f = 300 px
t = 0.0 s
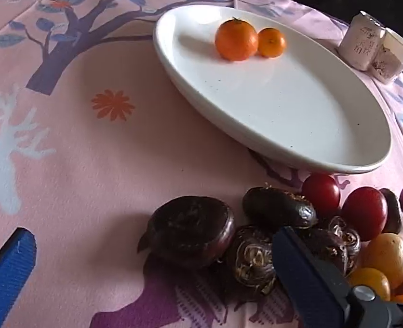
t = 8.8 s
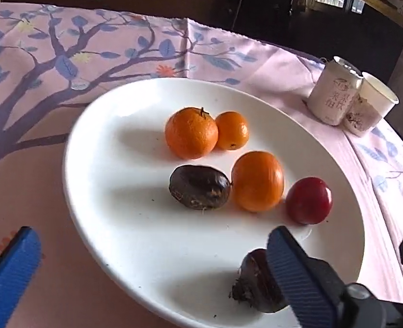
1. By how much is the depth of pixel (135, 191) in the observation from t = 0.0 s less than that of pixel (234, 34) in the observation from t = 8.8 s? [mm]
374 mm
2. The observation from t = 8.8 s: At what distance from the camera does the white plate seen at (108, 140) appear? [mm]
231 mm
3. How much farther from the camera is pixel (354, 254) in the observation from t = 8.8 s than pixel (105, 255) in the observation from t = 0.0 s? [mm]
67 mm
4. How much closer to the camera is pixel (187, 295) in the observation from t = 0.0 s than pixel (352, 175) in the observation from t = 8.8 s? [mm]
201 mm
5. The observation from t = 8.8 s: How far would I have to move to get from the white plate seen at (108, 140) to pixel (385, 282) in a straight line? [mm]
300 mm
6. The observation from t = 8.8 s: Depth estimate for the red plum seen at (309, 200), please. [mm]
232 mm
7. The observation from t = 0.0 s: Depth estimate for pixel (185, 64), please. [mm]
261 mm
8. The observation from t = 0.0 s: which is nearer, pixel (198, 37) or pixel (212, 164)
Pixel (212, 164)
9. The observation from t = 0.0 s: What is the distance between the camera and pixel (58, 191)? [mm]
158 mm
